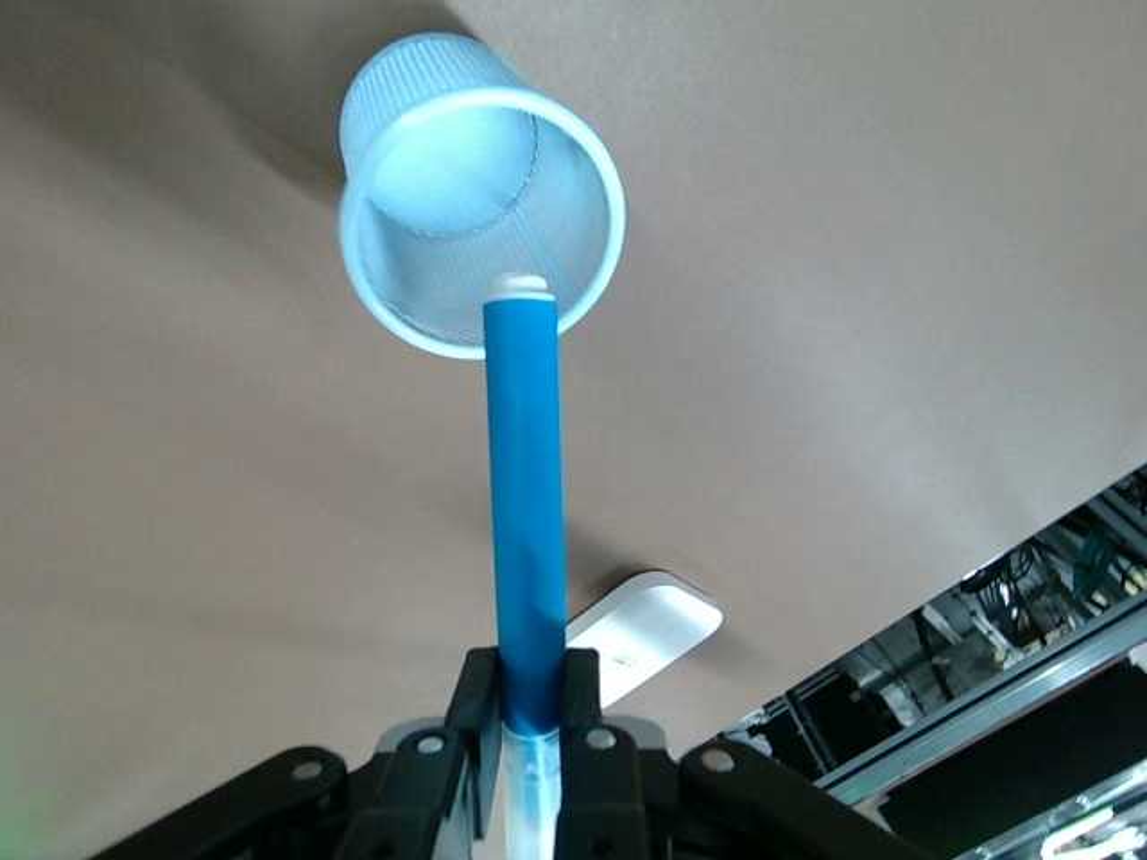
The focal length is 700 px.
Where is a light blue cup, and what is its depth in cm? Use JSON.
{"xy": [479, 183], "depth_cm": 29.6}
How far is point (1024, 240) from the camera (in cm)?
41.9
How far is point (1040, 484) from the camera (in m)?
0.629
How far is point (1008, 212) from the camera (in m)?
0.400
